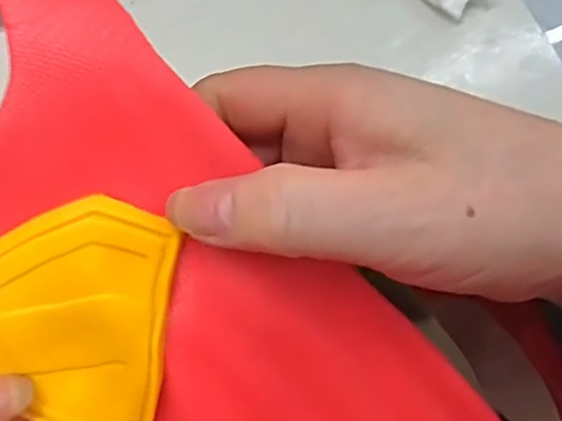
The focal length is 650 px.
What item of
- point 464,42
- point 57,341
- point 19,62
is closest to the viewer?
point 19,62

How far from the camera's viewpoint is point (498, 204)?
16.5cm

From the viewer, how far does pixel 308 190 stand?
0.524 ft

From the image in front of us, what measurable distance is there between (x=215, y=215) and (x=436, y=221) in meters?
0.05

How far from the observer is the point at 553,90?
328 millimetres

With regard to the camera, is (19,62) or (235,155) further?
(235,155)

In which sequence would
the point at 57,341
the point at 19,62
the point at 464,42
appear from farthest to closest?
1. the point at 464,42
2. the point at 57,341
3. the point at 19,62

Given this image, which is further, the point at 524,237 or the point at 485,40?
the point at 485,40

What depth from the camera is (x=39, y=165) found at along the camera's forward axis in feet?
0.55

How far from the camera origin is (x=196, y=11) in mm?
317

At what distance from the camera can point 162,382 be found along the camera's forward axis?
188 millimetres

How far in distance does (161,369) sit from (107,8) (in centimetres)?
10.2

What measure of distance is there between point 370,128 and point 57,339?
0.10 metres

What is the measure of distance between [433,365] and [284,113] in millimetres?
91

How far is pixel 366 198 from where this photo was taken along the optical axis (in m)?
0.16

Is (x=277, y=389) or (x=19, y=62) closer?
(x=19, y=62)

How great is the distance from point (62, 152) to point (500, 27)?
0.817 ft

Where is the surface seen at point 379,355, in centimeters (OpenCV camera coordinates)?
(2.8, 4.3, 20.4)

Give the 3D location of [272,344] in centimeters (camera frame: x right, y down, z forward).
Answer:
(-0.3, 3.8, 19.2)

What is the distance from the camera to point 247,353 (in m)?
0.19

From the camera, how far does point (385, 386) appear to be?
20.7 centimetres

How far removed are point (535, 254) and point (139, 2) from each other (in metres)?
0.23

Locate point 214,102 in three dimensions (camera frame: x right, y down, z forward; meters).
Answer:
(-0.020, -0.032, 0.185)
